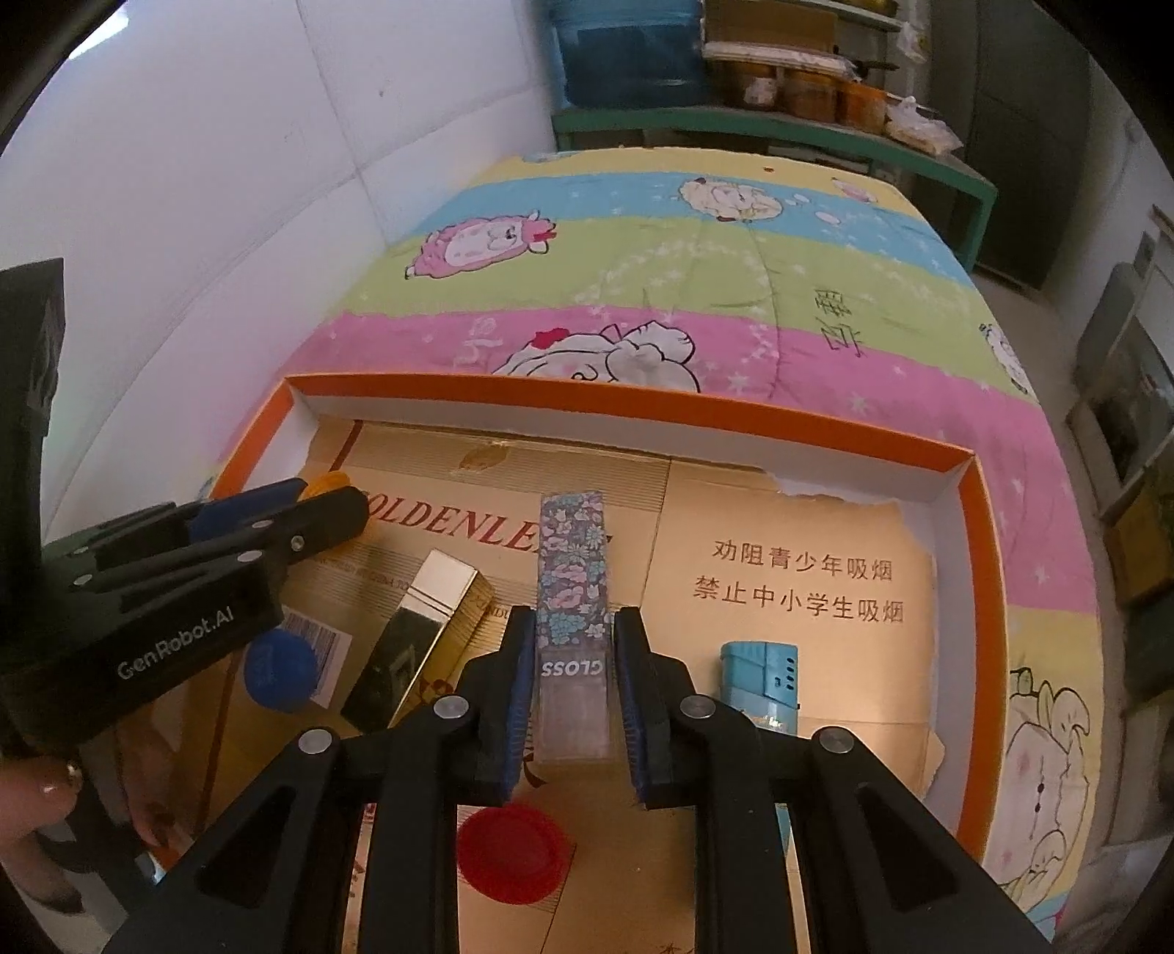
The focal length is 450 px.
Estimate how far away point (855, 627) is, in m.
0.12
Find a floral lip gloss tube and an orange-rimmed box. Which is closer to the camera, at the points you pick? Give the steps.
Floral lip gloss tube: at (572, 641), depth ≈ 11.2 cm
Orange-rimmed box: at (808, 452), depth ≈ 14.1 cm
Comparison: 11.2 < 14.1
Answer: floral lip gloss tube
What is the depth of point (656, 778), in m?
0.07
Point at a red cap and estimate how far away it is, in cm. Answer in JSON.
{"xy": [511, 853], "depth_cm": 9.1}
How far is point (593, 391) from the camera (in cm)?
15.1
